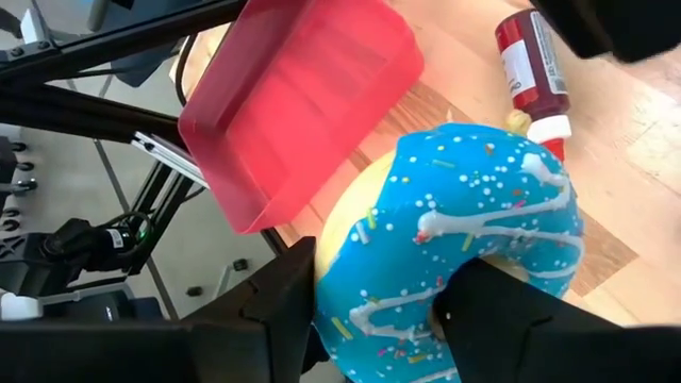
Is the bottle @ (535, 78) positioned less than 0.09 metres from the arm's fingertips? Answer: No.
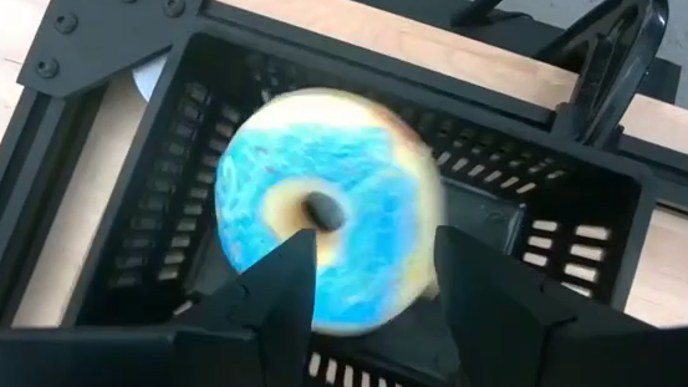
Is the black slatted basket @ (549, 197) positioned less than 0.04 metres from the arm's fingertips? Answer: No.
